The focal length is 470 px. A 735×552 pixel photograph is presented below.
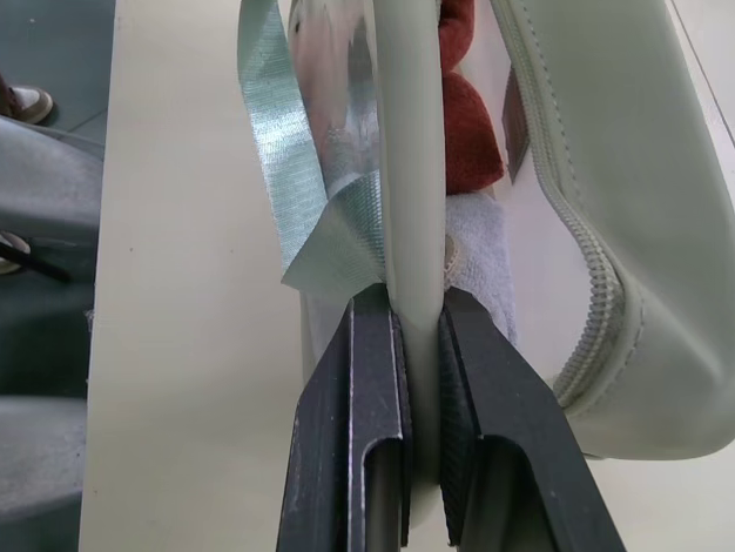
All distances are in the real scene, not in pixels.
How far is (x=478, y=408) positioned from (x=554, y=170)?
2.37 inches

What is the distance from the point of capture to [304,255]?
0.114 metres

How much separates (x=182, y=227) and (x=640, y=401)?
21.7 centimetres

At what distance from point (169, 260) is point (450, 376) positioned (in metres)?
0.200

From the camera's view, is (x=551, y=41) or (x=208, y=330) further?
(x=208, y=330)

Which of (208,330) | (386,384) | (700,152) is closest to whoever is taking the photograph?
(386,384)

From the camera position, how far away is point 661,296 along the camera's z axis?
9.0 cm

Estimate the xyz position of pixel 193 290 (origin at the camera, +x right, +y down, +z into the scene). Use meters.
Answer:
(-0.087, 0.007, 0.228)

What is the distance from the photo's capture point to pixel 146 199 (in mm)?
242

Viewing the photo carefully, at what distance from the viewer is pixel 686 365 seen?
0.086m

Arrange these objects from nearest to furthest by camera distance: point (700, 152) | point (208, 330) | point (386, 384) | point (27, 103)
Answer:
point (386, 384)
point (700, 152)
point (208, 330)
point (27, 103)

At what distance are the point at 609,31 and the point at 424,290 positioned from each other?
7.4cm

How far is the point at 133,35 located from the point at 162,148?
8.6 cm

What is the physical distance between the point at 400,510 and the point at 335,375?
2.0 centimetres

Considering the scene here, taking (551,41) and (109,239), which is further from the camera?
(109,239)

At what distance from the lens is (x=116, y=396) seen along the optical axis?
8.17 inches

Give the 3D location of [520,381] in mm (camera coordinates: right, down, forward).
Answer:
(21, 15, 65)

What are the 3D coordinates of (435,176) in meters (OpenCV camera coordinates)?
(0.011, -0.016, 0.075)

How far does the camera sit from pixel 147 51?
0.276 meters

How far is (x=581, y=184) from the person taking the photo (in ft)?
0.319

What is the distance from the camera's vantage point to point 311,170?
0.137 metres

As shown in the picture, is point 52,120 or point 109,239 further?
point 52,120

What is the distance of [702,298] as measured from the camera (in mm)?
92
